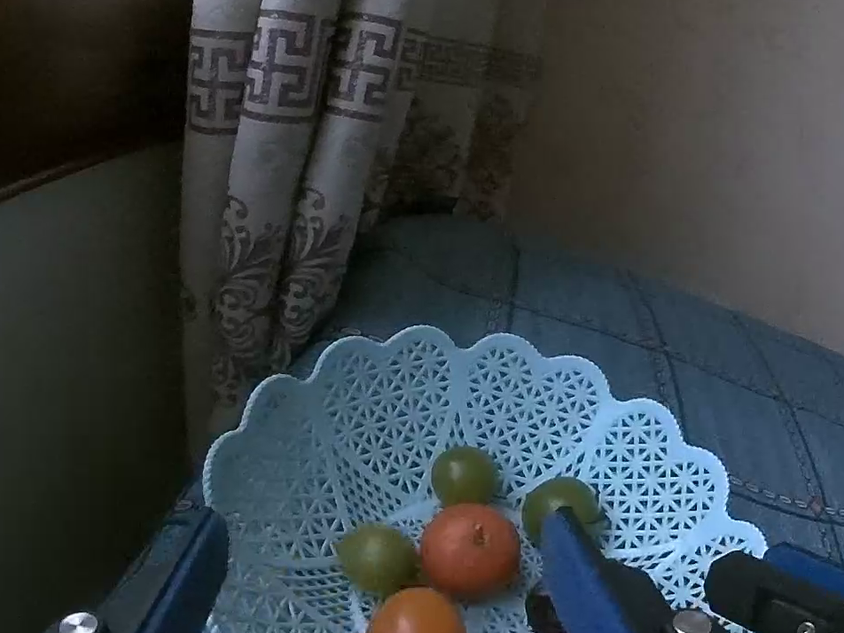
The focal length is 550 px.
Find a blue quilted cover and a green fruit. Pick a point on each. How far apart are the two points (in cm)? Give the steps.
Blue quilted cover: pixel (827, 458), depth ≈ 31.4 cm
Green fruit: pixel (463, 474), depth ≈ 22.7 cm
Gap across the image ≈ 31.2 cm
Depth gap = 31.4 − 22.7 = 8.7 cm
Distance = √(gap across the image² + depth gap²) = √(31.2² + 8.7²) = 32.4 cm
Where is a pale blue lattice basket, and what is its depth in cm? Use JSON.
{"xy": [334, 450], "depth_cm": 22.9}
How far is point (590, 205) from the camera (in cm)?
108.9
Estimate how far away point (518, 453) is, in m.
0.256
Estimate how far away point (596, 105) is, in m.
0.973
